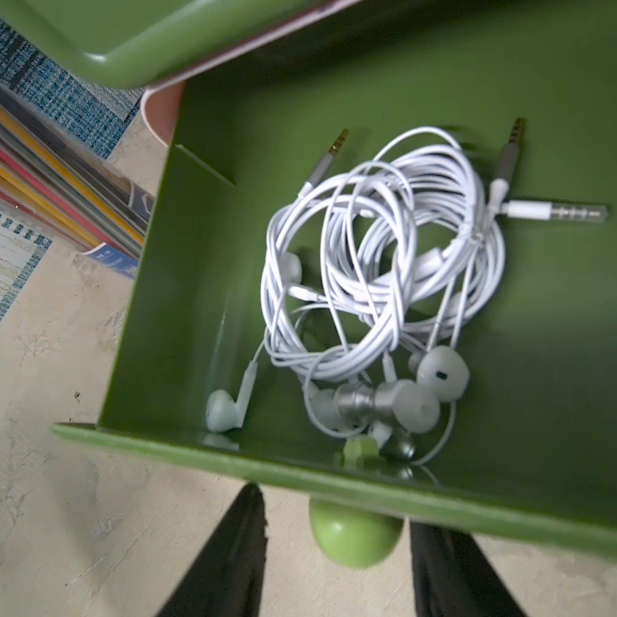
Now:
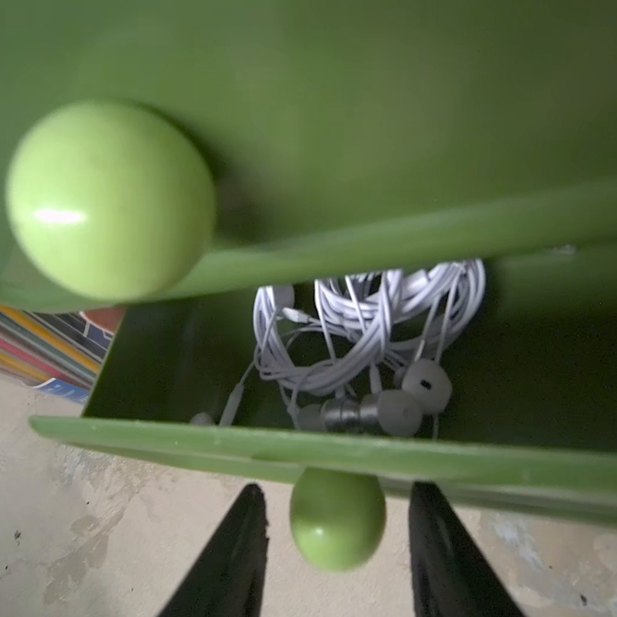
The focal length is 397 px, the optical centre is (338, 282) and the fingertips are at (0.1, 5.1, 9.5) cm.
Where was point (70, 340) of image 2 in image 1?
[118, 211]
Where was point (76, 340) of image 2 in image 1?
[123, 211]
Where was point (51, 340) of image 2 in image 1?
[104, 209]
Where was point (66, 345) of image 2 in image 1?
[115, 215]
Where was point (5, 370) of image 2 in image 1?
[65, 233]
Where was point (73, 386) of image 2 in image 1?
[121, 254]
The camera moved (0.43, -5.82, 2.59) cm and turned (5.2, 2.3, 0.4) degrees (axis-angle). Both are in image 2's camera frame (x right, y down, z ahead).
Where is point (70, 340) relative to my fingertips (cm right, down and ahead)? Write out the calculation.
Match in image 1: (118, 211)
Lens distortion: small, but non-square pixels can throw off triangulation
Depth ≈ 26.9 cm
Right of the camera ≈ -18.2 cm
Down from the camera ≈ 3.7 cm
From the fingertips = (right, down, depth) - fingertips = (-18.2, 3.7, 26.9) - (0.1, 5.1, 9.5) = (-18.3, -1.4, 17.4) cm
Between the fingers? no
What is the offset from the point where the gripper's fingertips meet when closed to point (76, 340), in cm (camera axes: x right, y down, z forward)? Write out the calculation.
Match in image 1: (123, 211)
Lens distortion: small, but non-square pixels can throw off triangulation
Depth ≈ 27.3 cm
Right of the camera ≈ -18.0 cm
Down from the camera ≈ 3.7 cm
From the fingertips = (right, down, depth) - fingertips = (-18.0, 3.7, 27.3) - (0.1, 5.1, 9.5) = (-18.1, -1.4, 17.8) cm
Between the fingers? no
